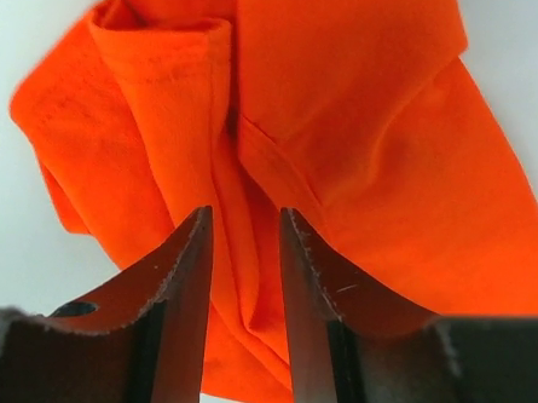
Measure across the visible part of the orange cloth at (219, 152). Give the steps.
True span ~ 17.8 cm
Edge pixels: (58, 212), (462, 64)
Span in pixels = sqrt((462 - 58)**2 + (212 - 64)**2) = 430 px
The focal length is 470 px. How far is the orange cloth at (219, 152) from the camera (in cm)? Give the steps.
Distance from the camera = focal length * true span / span in pixels = 470 * 17.8 / 430 = 19.5 cm
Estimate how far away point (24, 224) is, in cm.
20.6
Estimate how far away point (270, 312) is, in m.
0.201
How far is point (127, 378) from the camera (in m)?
0.062
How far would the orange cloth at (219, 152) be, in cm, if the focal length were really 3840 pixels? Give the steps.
Distance from the camera = focal length * true span / span in pixels = 3840 * 17.8 / 430 = 159.0 cm
